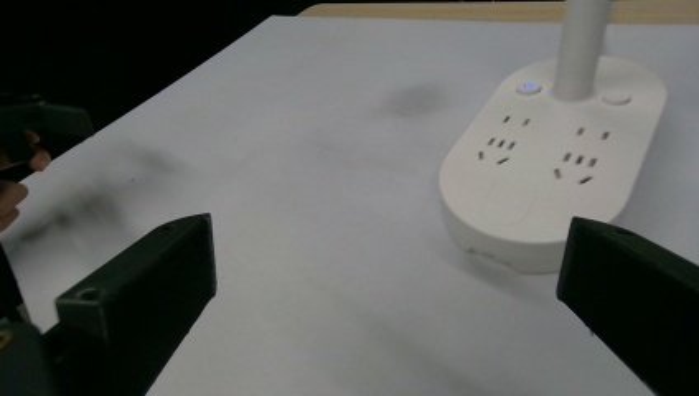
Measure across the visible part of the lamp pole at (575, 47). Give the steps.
True size: about 2.3 cm
Edges: (559, 45), (601, 52)
Size in the image = sqrt((601 - 559)^2 + (52 - 45)^2) = 43 px
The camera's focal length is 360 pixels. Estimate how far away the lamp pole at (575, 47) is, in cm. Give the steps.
Depth = focal length * true size / size in the image = 360 * 2.3 / 43 = 19.3 cm
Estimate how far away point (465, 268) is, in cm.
20.4
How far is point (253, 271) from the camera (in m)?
0.251
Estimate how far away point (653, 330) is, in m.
0.069
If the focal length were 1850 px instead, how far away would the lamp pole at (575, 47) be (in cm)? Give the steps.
Depth = focal length * true size / size in the image = 1850 * 2.3 / 43 = 99.0 cm
